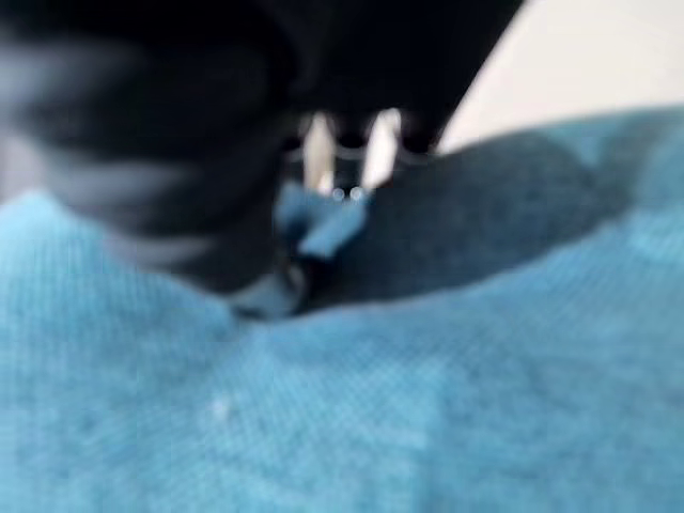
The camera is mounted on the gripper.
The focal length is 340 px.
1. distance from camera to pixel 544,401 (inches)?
~3.4 in
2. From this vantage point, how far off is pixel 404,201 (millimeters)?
~114 mm
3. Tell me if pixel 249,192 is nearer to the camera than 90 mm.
yes
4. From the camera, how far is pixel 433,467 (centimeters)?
~8.1 cm
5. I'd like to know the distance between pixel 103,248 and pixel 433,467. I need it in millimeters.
~112 mm
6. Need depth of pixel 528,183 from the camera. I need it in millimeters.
~111 mm
